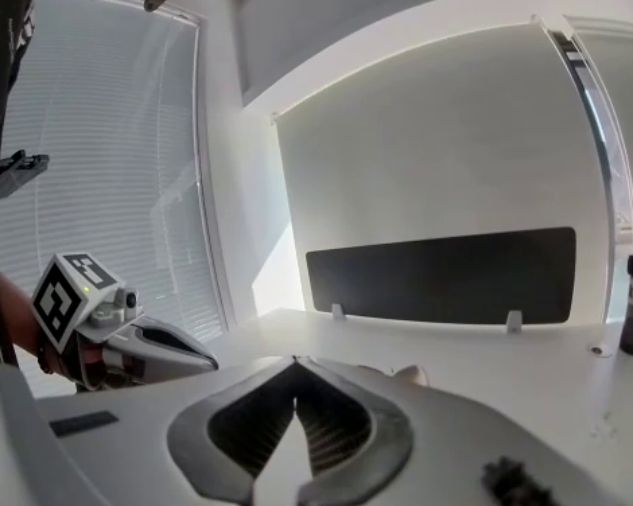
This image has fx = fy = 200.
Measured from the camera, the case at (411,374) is 328 mm away.
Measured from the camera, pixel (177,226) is 641 mm away.
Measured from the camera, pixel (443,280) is 501 mm away.
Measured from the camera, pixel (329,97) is 804 mm away.
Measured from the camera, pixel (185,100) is 655 mm away.
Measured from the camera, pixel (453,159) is 602 mm away.
